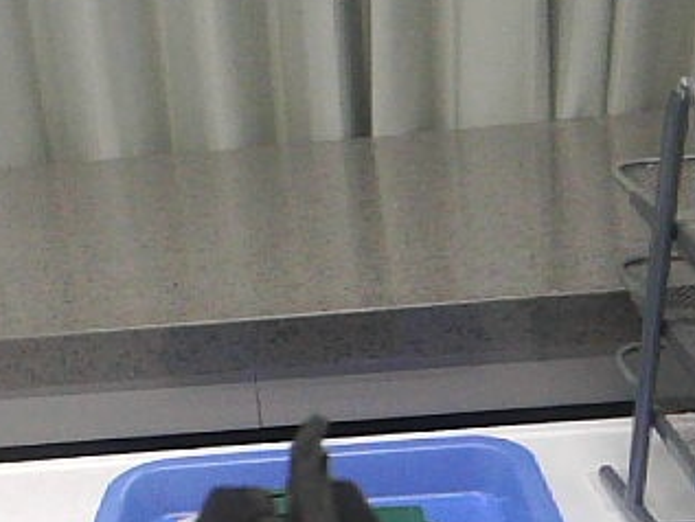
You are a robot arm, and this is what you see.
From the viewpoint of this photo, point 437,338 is 0.74m away.
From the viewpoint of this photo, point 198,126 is 1.26m away.
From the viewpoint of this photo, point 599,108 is 1.27m away.
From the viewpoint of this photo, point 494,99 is 1.26m away.
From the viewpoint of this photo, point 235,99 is 1.23m away.
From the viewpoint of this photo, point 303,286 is 0.79m away.
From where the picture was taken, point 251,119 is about 1.26m away.
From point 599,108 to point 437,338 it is 0.62m.
